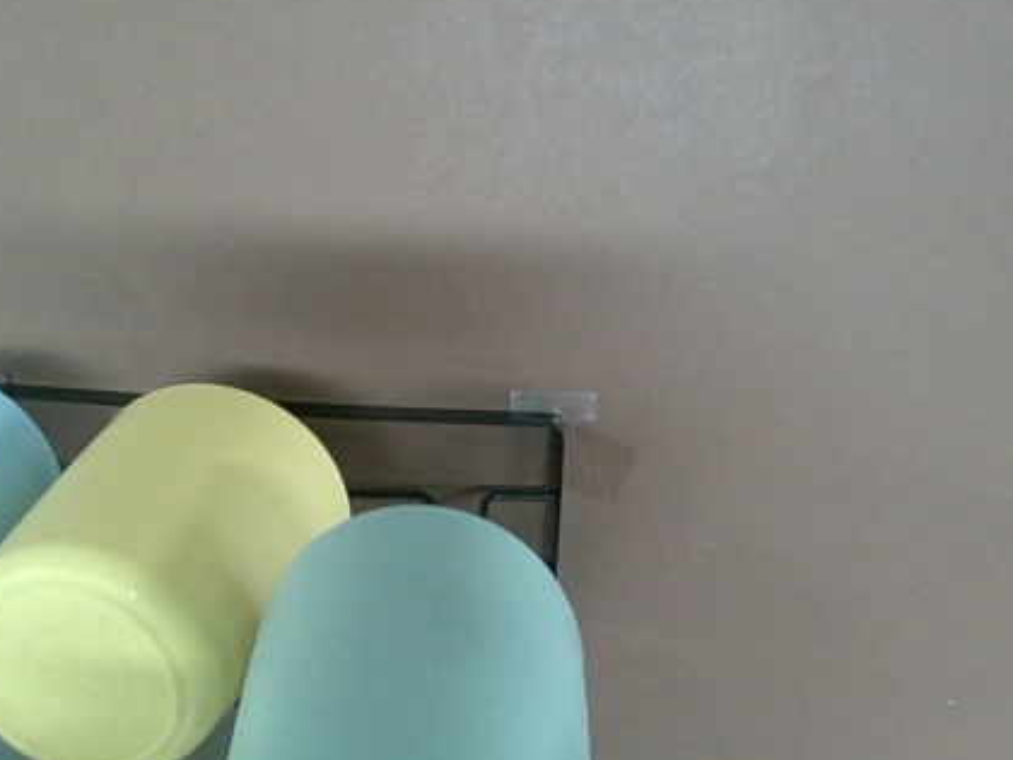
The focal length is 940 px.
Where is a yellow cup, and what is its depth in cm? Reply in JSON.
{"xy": [104, 630], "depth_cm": 18.2}
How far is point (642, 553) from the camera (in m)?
0.347
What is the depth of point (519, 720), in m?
0.147
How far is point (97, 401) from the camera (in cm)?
33.6
